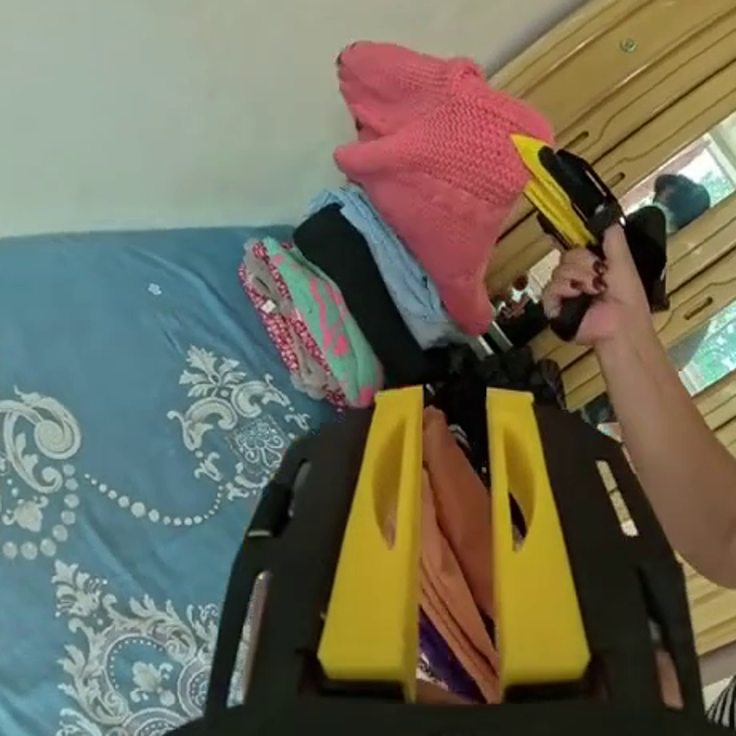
Seen from the camera, the spot at pixel (530, 240) lies at a depth of 1202 mm.
Relative to the camera, the spot at pixel (532, 628) sits at a depth of 60 mm.
From the lens, the spot at pixel (178, 682) is about 501 mm away.
The spot at pixel (692, 727) sits 36 mm from the camera.
The estimated distance from the spot at pixel (84, 477) to the spot at pixel (692, 727) is 739 mm.
The spot at pixel (535, 583) has a depth from the camera of 66 mm.
Taking depth into account, the spot at pixel (530, 240) and the spot at pixel (532, 628) are 1288 mm apart.
